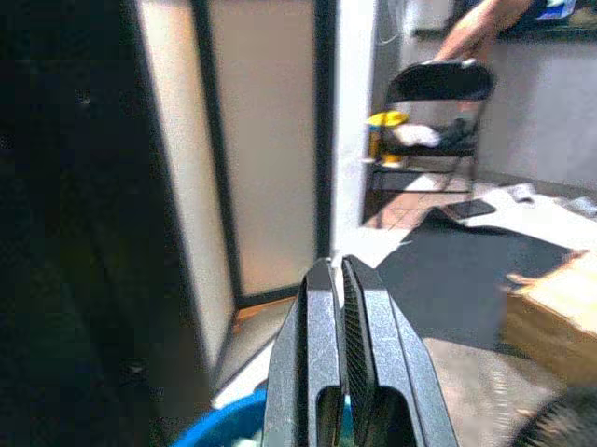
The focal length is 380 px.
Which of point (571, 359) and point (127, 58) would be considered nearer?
point (127, 58)

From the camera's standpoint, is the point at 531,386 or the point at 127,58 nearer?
the point at 127,58

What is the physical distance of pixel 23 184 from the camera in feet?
1.088

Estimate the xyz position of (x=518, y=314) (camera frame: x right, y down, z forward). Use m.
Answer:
(0.618, 0.265, 1.064)

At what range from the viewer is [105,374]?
1.501ft

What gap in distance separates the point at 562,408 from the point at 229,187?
0.876m

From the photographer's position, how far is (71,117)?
0.349 m

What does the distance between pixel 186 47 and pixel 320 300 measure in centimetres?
89.9

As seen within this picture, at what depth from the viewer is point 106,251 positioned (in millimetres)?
414

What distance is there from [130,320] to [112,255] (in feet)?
0.309

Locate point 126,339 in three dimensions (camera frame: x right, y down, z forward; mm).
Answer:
(-211, 148, 469)

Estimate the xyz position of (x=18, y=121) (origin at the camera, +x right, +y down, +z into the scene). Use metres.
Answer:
(-0.231, -0.082, 0.316)

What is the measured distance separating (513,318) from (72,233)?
1128mm

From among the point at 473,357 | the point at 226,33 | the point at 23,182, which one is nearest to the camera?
the point at 23,182

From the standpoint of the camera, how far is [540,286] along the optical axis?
3.472 feet

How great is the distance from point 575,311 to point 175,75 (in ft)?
3.631

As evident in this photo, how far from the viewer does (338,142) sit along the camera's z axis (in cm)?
117.3

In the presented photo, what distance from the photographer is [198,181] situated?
916mm

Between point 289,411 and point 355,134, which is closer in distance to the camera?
point 289,411

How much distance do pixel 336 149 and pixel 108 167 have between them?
857 mm

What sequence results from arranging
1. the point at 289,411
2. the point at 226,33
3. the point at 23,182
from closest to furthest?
1. the point at 289,411
2. the point at 23,182
3. the point at 226,33

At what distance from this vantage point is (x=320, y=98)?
3.517 ft

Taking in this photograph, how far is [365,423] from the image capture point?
2.88 inches
